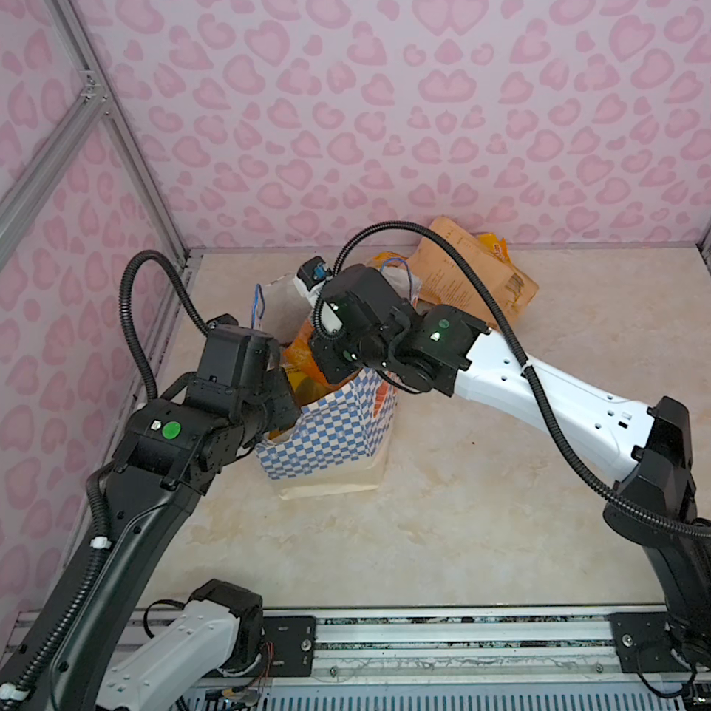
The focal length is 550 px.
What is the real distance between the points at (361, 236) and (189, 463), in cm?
30.8
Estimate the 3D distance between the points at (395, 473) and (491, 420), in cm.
18.8
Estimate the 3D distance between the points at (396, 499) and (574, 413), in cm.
46.8
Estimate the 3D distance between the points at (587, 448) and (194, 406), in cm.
37.2
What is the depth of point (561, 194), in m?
1.167
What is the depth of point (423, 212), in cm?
119.0
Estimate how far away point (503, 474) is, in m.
0.903
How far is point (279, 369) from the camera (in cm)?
64.6
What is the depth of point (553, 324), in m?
1.101
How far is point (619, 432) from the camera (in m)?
0.492
